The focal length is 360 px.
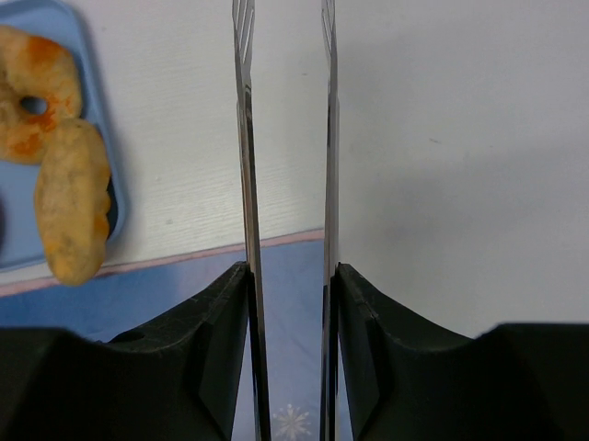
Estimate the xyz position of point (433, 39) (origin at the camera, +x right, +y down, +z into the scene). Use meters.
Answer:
(0.117, -0.148, 0.295)

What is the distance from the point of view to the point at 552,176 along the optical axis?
0.294m

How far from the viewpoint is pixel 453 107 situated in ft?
0.972

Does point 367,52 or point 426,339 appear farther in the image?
point 367,52

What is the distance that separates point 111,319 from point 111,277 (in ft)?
0.122

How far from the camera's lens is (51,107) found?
0.294 meters

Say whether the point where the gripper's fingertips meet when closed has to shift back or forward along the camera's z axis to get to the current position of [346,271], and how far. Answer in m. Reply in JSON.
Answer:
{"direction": "back", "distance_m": 0.019}

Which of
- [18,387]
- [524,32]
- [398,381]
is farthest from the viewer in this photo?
[524,32]

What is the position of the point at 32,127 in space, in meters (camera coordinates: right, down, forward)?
(-0.208, -0.074, 0.288)

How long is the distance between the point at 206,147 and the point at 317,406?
0.788 ft

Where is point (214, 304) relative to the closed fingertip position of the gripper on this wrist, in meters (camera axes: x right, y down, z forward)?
(-0.021, 0.003, -0.050)

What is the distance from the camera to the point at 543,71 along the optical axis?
0.292 m

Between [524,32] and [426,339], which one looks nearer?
[426,339]

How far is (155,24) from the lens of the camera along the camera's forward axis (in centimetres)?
30.6

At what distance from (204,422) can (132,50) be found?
0.315 meters

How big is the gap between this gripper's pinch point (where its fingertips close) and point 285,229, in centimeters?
15.7

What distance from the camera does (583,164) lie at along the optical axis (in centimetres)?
29.3

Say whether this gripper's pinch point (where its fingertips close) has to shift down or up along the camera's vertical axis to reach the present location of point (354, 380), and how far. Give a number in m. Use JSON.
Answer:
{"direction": "down", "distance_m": 0.028}

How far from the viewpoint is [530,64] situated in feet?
0.959

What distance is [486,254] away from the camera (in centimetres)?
29.9

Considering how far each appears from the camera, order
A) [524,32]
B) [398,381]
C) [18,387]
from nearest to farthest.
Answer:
[18,387] < [398,381] < [524,32]

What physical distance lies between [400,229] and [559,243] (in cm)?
13.1

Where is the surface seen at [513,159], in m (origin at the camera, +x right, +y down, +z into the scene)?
(0.183, -0.049, 0.295)

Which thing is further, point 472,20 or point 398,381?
point 472,20

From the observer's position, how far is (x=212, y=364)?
0.093 m

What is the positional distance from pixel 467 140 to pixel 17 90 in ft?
1.201

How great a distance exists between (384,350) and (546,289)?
0.982 feet
